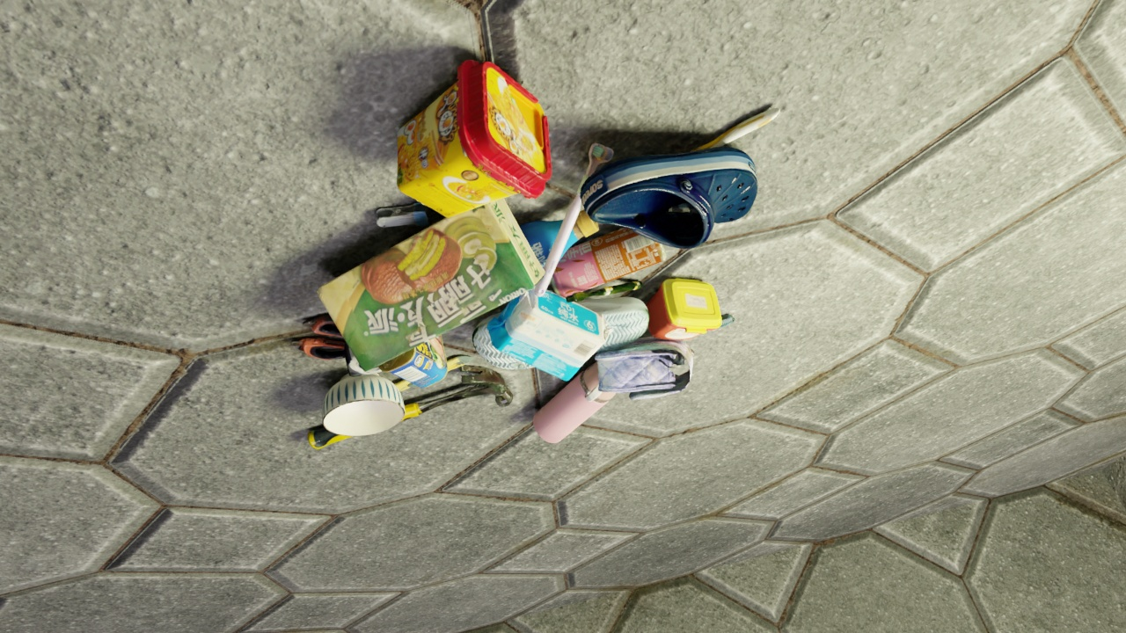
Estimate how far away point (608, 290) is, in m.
1.055
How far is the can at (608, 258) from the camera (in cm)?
102.0
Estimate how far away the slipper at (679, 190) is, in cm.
90.0
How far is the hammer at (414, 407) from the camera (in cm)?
127.1
